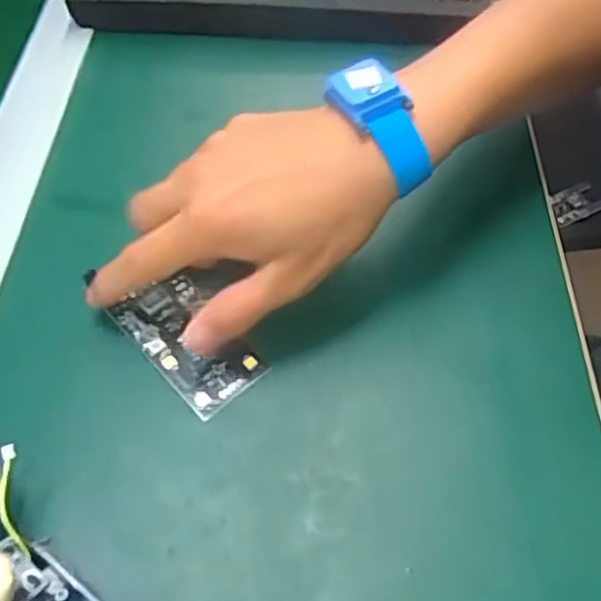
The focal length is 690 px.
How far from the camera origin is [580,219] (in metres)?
0.648

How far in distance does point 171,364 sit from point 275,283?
0.233 ft

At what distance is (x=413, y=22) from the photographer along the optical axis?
0.458 m

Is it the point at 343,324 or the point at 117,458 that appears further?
the point at 343,324

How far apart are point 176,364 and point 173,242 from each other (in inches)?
2.56

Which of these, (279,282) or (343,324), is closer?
(279,282)

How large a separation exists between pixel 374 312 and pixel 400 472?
89 mm

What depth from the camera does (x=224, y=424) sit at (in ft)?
1.088

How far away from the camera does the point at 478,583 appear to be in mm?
291

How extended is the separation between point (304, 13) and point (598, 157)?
0.377 meters

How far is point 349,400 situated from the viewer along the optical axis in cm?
33.7

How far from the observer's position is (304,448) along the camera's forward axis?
0.324 m

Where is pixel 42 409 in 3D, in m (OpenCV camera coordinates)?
(-0.113, 0.047, 0.339)

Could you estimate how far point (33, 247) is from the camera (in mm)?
378

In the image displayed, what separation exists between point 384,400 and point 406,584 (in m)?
0.081

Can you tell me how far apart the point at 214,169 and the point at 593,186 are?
492mm

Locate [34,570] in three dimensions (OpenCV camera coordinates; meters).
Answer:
(-0.094, 0.097, 0.281)

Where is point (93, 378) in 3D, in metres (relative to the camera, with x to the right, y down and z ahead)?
(-0.094, 0.034, 0.347)

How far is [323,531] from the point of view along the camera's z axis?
1.004 feet

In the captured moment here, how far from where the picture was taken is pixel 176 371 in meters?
0.345
